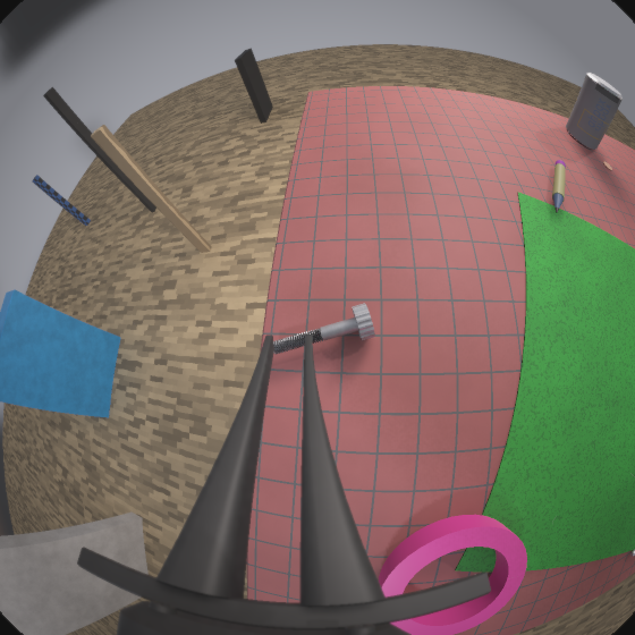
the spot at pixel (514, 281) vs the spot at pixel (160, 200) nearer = spot at pixel (514, 281)
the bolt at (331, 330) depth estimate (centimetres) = 18
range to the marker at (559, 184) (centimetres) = 18
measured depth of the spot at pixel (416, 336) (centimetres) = 18
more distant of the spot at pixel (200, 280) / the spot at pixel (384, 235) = spot at pixel (200, 280)
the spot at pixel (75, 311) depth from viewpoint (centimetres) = 155
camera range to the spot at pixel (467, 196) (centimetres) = 21
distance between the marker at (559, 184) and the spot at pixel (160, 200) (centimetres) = 129
